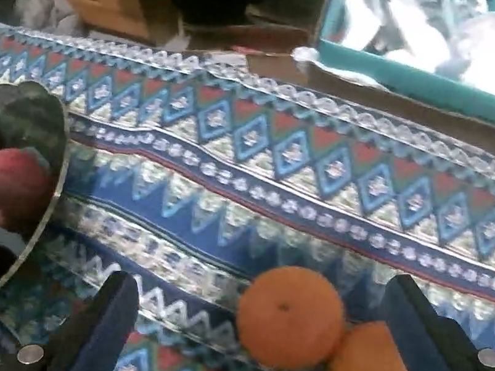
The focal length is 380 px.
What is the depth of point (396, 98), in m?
0.423
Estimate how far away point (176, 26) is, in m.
0.906
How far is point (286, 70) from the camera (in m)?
0.663
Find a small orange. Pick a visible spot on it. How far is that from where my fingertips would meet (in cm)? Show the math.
Where the fingertips would meet: pixel (262, 285), depth ≈ 12.9 cm
Small orange: pixel (291, 314), depth ≈ 21.0 cm
Ahead = object depth - fingertip depth = 21.0 - 12.9 = 8.1 cm
Right of the fingertips ≈ 1.7 cm
Down from the fingertips ≈ 4.1 cm
Total distance = sqrt(ahead^2 + right^2 + down^2) = sqrt(8.1^2 + 1.7^2 + 4.1^2) = 9.2 cm
